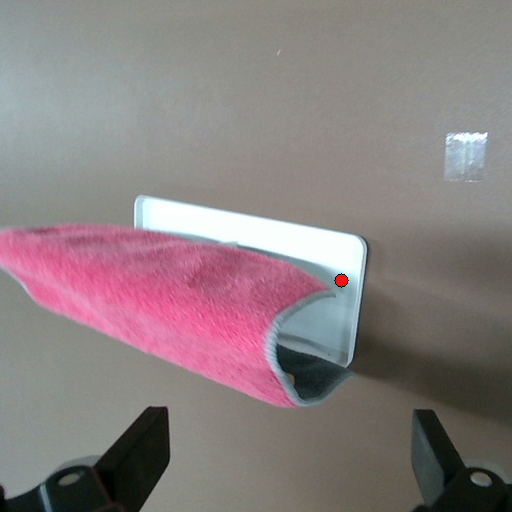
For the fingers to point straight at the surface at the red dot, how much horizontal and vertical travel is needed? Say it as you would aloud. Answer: Right by twenty-eight millimetres; up by thirty-six millimetres
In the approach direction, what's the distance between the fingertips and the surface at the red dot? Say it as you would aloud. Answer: One hundred forty-five millimetres
